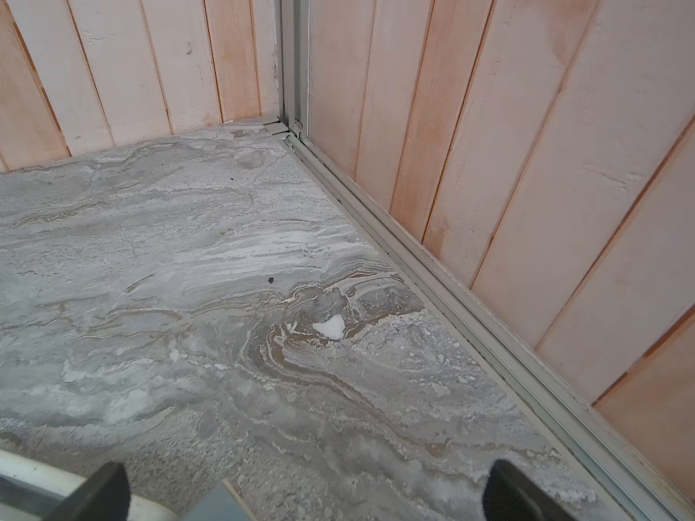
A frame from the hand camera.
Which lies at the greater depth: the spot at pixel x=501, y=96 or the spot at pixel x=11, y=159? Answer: spot at pixel x=11, y=159
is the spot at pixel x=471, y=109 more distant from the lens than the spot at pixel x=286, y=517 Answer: yes
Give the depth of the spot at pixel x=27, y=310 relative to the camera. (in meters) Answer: 0.25
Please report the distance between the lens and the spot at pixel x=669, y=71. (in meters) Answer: 0.19
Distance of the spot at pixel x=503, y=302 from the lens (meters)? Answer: 0.31
